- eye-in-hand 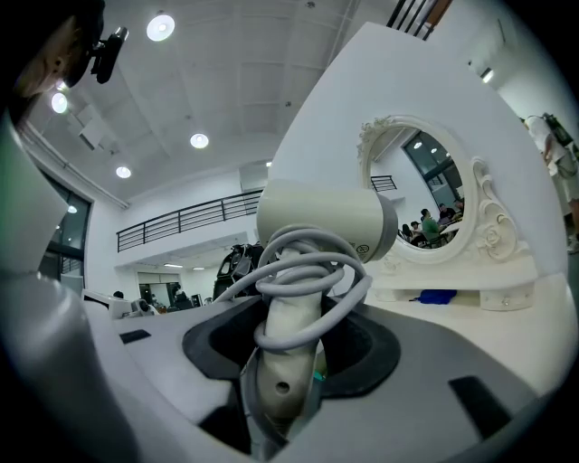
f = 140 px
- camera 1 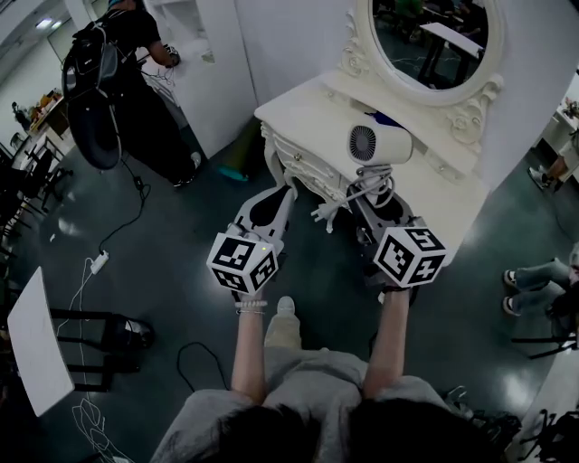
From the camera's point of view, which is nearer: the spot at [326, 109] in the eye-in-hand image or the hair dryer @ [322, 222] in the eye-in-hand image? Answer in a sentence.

Of the two, the spot at [326, 109] in the eye-in-hand image and the hair dryer @ [322, 222] in the eye-in-hand image, the one nearest the camera is the hair dryer @ [322, 222] in the eye-in-hand image.

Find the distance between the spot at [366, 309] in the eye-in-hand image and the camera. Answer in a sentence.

The distance between the lens and the spot at [366, 309] in the eye-in-hand image is 7.3 cm.

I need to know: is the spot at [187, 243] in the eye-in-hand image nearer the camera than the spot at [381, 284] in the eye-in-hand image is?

No.

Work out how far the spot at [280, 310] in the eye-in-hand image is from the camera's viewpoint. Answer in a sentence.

The z-distance from the camera to the spot at [280, 310] in the eye-in-hand image is 8.8 cm.

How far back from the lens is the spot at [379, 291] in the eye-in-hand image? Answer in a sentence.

The camera sees the spot at [379, 291] in the eye-in-hand image at a depth of 59.1 cm.

